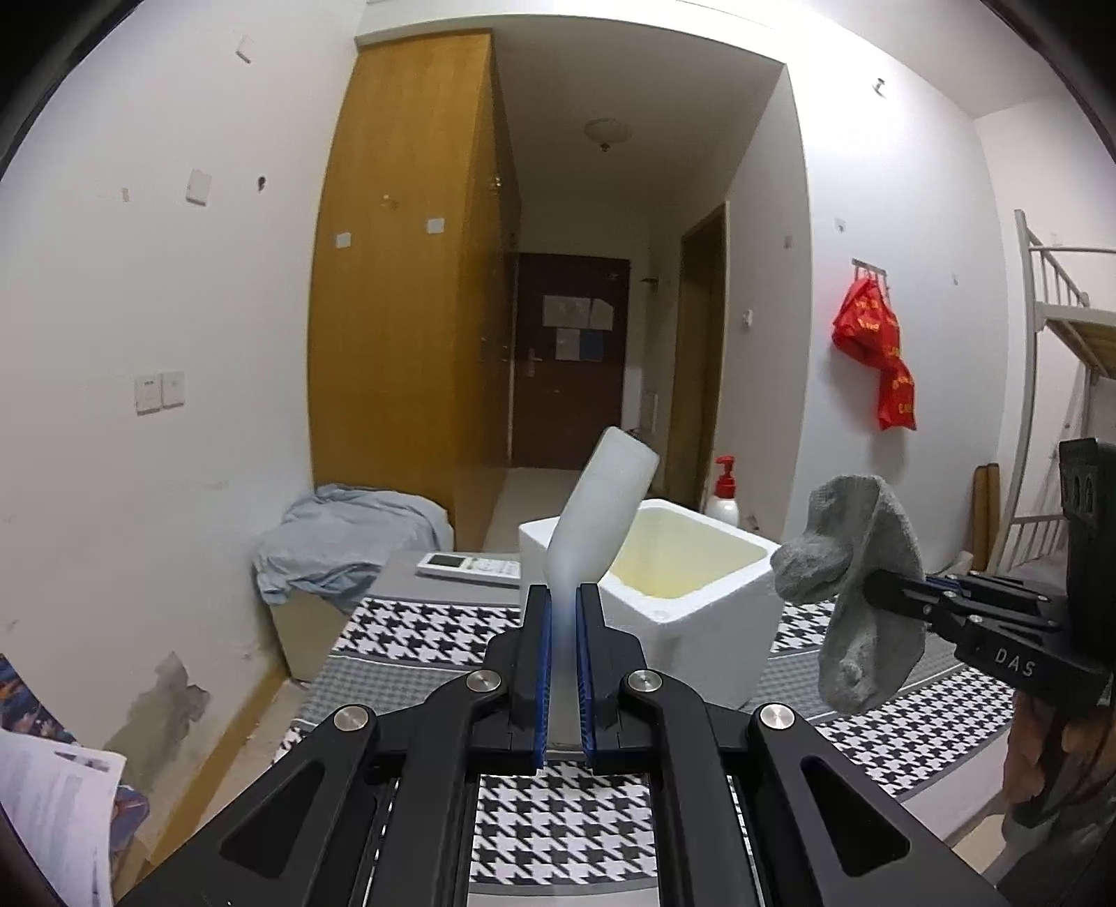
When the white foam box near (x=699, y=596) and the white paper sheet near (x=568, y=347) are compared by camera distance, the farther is the white paper sheet.
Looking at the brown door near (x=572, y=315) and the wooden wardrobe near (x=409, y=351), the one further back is the brown door.
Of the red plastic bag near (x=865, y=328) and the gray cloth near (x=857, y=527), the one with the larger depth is the red plastic bag.
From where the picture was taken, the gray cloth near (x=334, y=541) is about 47 inches away.
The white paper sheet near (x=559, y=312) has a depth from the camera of 149 inches.
